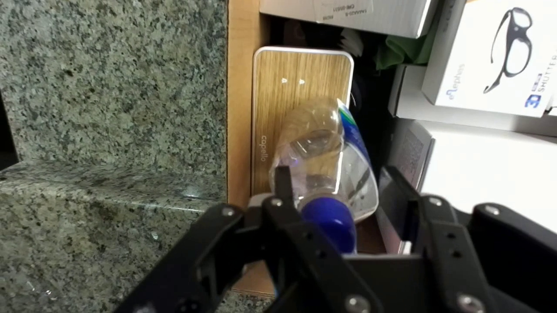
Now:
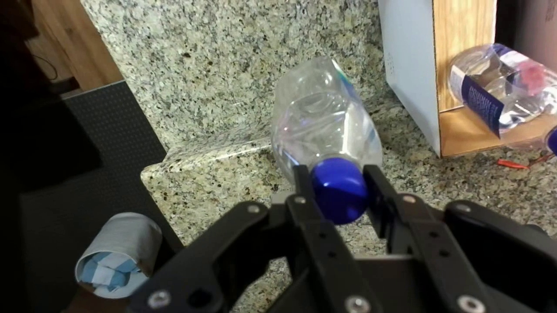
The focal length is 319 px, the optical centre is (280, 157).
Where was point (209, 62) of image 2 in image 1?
[91, 89]
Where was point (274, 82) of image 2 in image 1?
[155, 134]
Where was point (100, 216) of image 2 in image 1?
out of view
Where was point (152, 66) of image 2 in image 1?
[28, 70]
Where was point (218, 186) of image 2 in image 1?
[37, 224]
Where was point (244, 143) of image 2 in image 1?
[84, 187]
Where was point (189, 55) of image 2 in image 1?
[71, 74]
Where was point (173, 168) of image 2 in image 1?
out of view
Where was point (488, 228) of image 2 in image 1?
on the gripper
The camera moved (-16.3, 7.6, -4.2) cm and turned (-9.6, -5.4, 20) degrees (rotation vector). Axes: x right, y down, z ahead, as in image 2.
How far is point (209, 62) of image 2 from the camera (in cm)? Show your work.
Same point in image 1: (91, 89)
Lens distortion: small
Corrected for the turn = (91, 89) rotated by (9.6, 5.4, -20) degrees = (103, 101)
Shift in x = 103 - 209 = -106 px
Pixels from centre = 103 - 280 = -177 px
Depth = (focal length * move right - pixels from centre * move ahead) / shift = (319 * (-16.3) - (-177) * (-4.2)) / (-106) = (-5199.7 - 743.4) / (-106) = -5943.1 / (-106) = 56.1 cm
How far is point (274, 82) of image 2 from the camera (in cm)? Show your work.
Same point in image 1: (155, 134)
Lens distortion: small
Corrected for the turn = (155, 134) rotated by (9.6, 5.4, -20) degrees = (177, 121)
Shift in x = 177 - 274 = -97 px
Pixels from centre = 177 - 280 = -103 px
Depth = (focal length * move right - pixels from centre * move ahead) / shift = (319 * (-16.3) - (-103) * (-4.2)) / (-97) = (-5199.7 - 432.6) / (-97) = -5632.3 / (-97) = 58.1 cm
